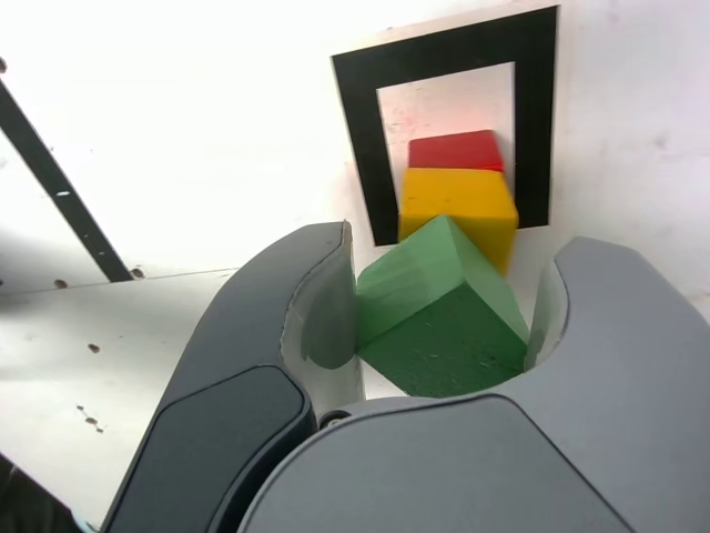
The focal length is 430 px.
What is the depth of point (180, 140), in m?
0.230
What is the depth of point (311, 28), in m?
0.191
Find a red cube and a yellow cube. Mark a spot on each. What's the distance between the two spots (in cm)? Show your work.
Red cube: pixel (474, 149), depth ≈ 19.5 cm
Yellow cube: pixel (474, 197), depth ≈ 15.7 cm
Difference across the image ≈ 3.0 cm
Depth difference = 19.5 − 15.7 = 3.8 cm
Distance = √(difference across the image² + depth difference²) = √(3.0² + 3.8²) = 4.8 cm
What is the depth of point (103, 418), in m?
0.411
